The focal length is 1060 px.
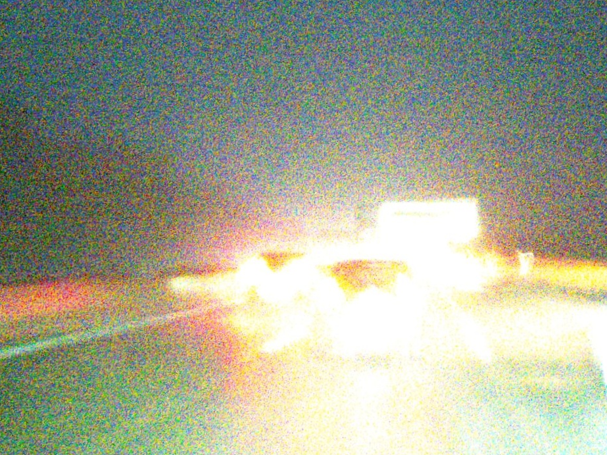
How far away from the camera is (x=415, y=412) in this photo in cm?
1032

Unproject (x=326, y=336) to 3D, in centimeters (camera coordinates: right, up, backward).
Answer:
(31, -138, -1413)

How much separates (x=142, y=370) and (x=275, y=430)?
5539 mm

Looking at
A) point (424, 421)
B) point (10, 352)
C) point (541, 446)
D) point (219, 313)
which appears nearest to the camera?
point (541, 446)

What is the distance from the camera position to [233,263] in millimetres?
27403

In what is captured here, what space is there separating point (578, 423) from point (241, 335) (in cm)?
1798

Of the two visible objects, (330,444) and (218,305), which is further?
(218,305)

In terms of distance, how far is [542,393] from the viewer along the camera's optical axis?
12043 millimetres

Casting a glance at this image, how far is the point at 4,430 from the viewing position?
978 cm

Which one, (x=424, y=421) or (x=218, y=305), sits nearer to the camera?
(x=424, y=421)

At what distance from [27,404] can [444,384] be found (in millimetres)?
4973

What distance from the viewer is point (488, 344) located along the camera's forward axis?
19.3 meters

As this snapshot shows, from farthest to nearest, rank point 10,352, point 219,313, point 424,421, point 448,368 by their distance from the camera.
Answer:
point 219,313 → point 10,352 → point 448,368 → point 424,421

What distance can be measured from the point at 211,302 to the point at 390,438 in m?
18.4

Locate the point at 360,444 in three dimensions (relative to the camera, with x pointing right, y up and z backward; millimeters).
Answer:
(468, -1728, -8845)

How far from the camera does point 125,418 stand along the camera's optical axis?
10.5m

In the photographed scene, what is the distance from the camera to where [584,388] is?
41.7 feet

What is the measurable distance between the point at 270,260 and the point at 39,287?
6.40 m

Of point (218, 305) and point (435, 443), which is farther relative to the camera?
point (218, 305)

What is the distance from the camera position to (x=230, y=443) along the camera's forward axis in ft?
30.1

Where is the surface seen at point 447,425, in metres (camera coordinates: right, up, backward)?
(1.36, -1.79, -9.96)

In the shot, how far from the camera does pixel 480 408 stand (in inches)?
426

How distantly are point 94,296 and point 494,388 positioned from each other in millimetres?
16021
